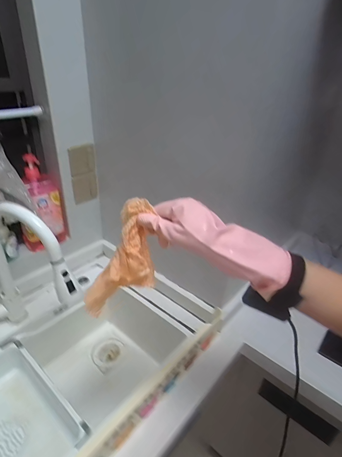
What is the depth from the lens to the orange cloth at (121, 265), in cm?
45.8
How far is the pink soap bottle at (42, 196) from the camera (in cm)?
83.9
